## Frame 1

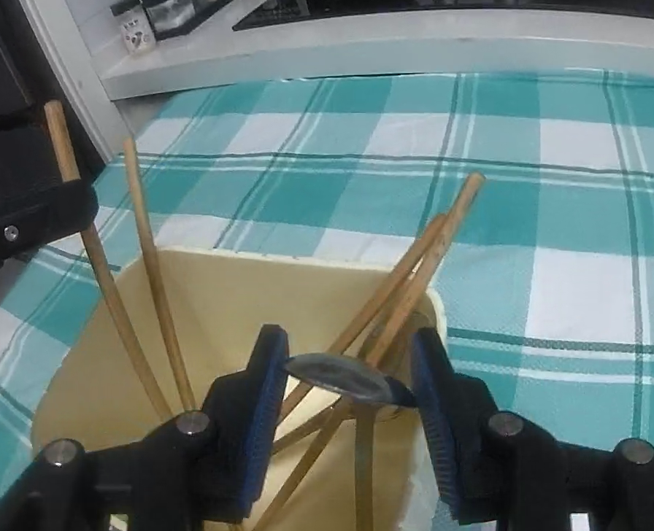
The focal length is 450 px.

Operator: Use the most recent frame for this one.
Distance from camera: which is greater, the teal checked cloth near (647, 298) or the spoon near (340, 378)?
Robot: the teal checked cloth
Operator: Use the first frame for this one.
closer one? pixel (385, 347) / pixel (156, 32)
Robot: pixel (385, 347)
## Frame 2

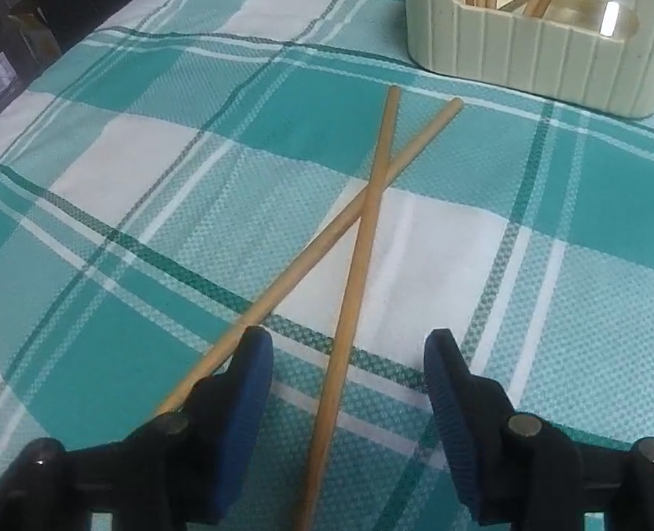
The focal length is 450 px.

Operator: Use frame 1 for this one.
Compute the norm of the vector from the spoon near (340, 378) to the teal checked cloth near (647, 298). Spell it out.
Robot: twenty-five centimetres
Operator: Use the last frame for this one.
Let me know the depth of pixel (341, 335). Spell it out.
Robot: sixteen centimetres
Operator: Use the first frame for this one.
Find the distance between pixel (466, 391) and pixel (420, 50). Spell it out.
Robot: forty-seven centimetres
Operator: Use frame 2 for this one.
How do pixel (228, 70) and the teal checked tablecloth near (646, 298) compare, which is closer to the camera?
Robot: the teal checked tablecloth near (646, 298)
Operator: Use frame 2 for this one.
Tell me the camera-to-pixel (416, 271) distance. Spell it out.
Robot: seventeen centimetres
